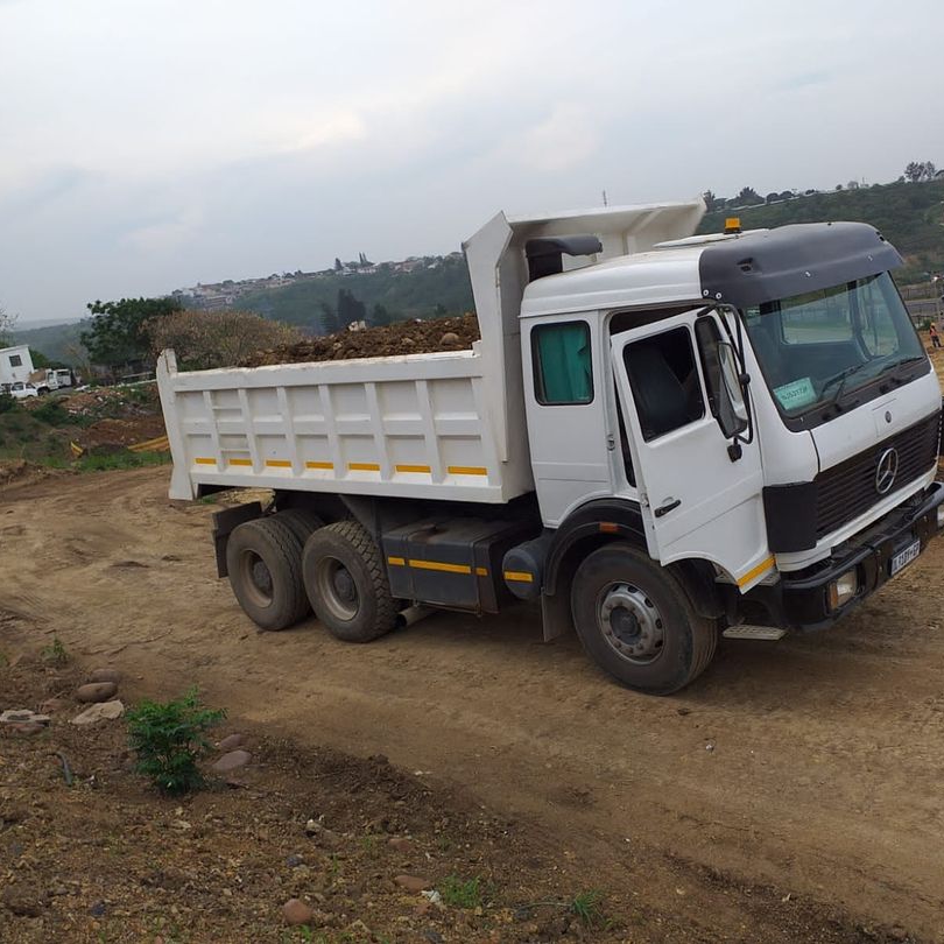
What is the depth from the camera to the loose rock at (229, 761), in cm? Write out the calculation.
Edges: (213, 768), (251, 755)
Physical span across the line of sight ~ 24.7 cm
Span in the image = sqrt((251 - 213)**2 + (768 - 755)**2) = 40 px
Focal length ~ 980 px
Depth = focal length * physical span / span in the image = 980 * 24.7 / 40 = 605.1 cm
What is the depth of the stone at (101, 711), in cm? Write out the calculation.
Edges: (70, 720), (125, 707)
Physical span across the line of sight ~ 40.1 cm
Span in the image = sqrt((125 - 70)**2 + (720 - 707)**2) = 57 px
Depth = focal length * physical span / span in the image = 980 * 40.1 / 57 = 689.4 cm
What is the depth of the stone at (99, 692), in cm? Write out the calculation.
Edges: (75, 694), (117, 690)
Physical span across the line of sight ~ 31.9 cm
Span in the image = sqrt((117 - 75)**2 + (694 - 690)**2) = 42 px
Depth = focal length * physical span / span in the image = 980 * 31.9 / 42 = 744.3 cm
